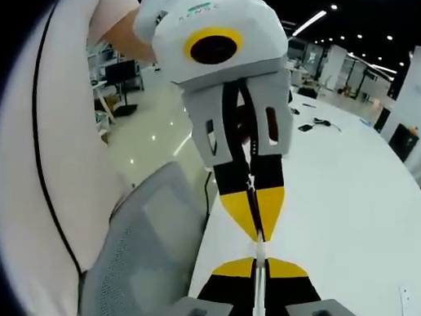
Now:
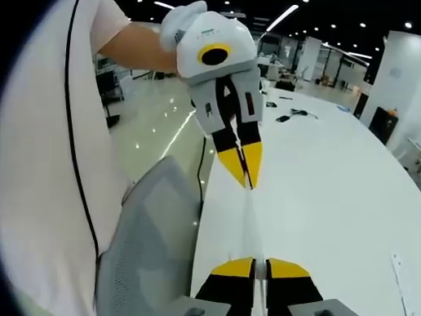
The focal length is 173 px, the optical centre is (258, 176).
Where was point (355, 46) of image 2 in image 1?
[380, 58]
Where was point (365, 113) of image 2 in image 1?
[386, 128]
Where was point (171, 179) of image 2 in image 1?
[175, 187]
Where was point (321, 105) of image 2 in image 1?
[343, 116]
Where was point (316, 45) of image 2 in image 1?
[342, 54]
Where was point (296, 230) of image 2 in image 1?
[308, 257]
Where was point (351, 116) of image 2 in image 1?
[372, 130]
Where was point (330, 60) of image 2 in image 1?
[353, 71]
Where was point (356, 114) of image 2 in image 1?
[377, 129]
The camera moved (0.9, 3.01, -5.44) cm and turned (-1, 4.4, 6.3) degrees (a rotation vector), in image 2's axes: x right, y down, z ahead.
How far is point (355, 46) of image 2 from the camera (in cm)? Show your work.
Same point in image 1: (380, 58)
Lens distortion: too large to triangulate
Depth by eye ≈ 411.2 cm
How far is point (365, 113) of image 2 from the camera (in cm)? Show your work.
Same point in image 1: (386, 128)
Lens distortion: too large to triangulate
Depth by eye ≈ 273.0 cm
